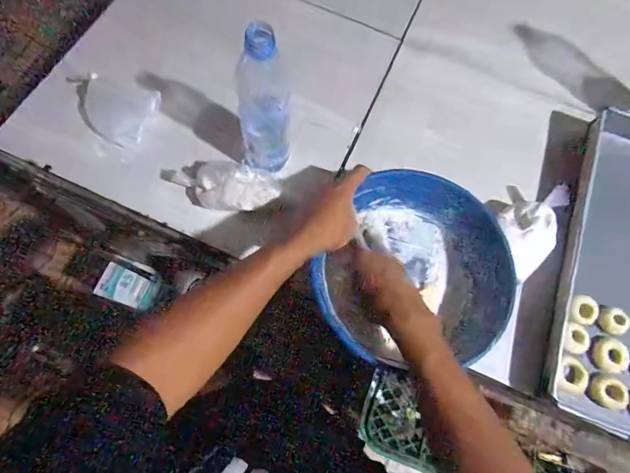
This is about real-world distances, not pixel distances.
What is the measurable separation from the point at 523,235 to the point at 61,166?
0.692 m

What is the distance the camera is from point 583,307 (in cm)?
54.1

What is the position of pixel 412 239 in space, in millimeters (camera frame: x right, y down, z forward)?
(148, 4, 576)

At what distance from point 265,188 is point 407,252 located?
9.00 inches

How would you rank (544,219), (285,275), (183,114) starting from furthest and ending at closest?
(183,114), (544,219), (285,275)

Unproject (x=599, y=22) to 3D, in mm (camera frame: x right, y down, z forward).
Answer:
(513, -385, 686)

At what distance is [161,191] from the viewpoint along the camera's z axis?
619 millimetres

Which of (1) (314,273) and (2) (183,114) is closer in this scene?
(1) (314,273)

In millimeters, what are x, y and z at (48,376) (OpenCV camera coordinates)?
(-172, 90, 246)

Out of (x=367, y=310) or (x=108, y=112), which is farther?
(x=108, y=112)

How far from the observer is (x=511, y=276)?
0.490 metres

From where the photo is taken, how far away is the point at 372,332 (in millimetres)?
462

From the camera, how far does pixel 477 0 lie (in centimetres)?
74.3

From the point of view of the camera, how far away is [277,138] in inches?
22.33

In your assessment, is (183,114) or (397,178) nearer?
(397,178)

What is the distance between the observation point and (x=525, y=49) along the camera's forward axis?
75.6 cm

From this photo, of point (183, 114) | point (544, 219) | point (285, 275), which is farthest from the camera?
point (183, 114)

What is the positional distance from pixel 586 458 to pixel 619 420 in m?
0.210

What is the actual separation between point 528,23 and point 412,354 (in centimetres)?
69.6

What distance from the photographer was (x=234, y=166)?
1.734ft

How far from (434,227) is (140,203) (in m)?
0.463

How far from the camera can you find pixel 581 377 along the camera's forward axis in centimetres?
51.7
